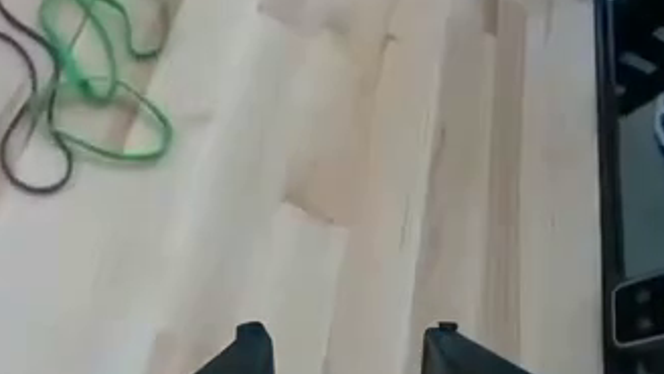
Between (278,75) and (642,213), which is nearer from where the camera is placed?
(278,75)

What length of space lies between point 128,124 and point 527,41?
0.326 m

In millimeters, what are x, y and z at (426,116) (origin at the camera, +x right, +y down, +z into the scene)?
(61, -46, 444)

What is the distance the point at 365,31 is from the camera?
0.454 metres

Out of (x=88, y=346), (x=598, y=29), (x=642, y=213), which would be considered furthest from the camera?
(x=598, y=29)

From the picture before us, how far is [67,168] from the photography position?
31.9 cm

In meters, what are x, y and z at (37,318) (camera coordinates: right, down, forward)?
(-0.132, 0.059, 0.282)

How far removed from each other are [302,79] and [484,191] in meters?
0.139

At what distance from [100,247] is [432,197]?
0.671ft

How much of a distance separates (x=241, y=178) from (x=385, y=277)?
0.099 meters

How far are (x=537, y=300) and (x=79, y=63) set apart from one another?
0.304m

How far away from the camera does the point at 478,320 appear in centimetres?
38.8

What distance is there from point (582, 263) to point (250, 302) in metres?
0.240

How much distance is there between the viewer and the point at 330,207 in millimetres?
378

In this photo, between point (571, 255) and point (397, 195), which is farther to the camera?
point (571, 255)

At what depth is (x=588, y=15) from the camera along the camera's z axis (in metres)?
0.582

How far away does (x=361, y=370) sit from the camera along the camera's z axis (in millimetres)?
340

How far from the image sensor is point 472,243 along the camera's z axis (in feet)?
1.356

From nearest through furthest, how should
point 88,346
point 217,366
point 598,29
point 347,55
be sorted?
point 217,366 → point 88,346 → point 347,55 → point 598,29

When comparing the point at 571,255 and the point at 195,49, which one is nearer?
the point at 195,49

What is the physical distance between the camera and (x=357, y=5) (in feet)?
1.516

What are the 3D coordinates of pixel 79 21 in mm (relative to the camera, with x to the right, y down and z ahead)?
(-139, -91, 360)

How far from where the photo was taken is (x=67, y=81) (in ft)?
1.116
